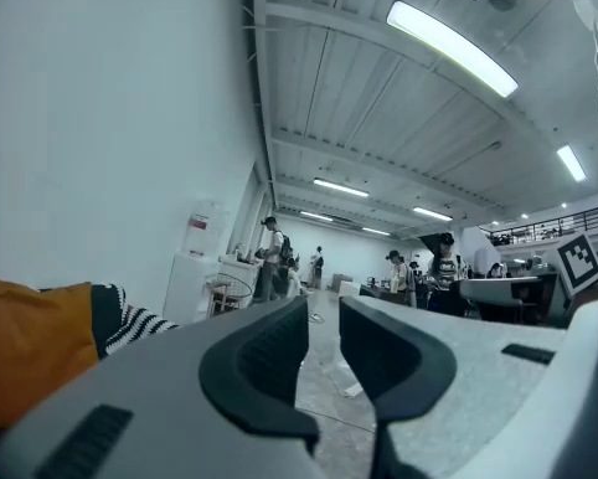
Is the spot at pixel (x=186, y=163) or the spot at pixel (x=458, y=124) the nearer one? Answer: spot at pixel (x=186, y=163)
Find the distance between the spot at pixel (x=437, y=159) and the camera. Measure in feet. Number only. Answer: 7.1
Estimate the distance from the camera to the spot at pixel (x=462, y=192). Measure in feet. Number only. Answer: 8.9
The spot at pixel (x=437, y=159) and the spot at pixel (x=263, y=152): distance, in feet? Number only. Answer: 9.8
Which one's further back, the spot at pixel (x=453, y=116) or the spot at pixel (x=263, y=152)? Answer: spot at pixel (x=263, y=152)
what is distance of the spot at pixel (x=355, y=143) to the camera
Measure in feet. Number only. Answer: 7.9
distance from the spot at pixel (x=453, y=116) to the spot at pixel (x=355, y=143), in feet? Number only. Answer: 4.6
